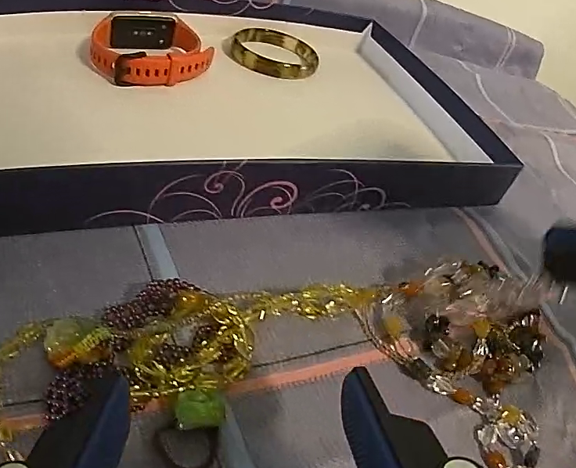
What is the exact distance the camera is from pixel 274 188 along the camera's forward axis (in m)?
0.191

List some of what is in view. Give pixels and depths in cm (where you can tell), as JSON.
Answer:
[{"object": "green pendant", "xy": [200, 409], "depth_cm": 12.6}, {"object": "shallow dark blue tray", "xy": [198, 203], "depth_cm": 18.3}, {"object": "gold bangle", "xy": [274, 53]}, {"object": "orange watch", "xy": [147, 53]}, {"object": "small dark ring", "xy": [183, 449]}]

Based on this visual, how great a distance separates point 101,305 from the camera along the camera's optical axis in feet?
0.491

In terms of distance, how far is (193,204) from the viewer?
0.182 meters

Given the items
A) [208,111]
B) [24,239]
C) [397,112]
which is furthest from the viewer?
[397,112]

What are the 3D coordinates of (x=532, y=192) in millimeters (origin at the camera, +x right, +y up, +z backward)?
(169, 30, -300)

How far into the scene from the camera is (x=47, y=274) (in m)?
0.151

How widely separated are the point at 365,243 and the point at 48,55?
21.0 centimetres

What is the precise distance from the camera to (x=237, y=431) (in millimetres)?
133

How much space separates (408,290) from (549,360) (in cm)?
8.0

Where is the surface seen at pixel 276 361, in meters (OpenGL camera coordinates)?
(-0.003, -0.042, -0.155)

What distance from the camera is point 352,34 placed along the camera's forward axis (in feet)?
1.188

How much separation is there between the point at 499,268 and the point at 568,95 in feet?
2.233

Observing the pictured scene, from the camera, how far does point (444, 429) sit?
15.4cm

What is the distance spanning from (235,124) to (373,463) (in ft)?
0.625

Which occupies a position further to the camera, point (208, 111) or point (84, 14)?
point (84, 14)

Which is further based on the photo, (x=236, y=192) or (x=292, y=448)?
(x=236, y=192)

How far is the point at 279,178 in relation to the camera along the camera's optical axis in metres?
0.188
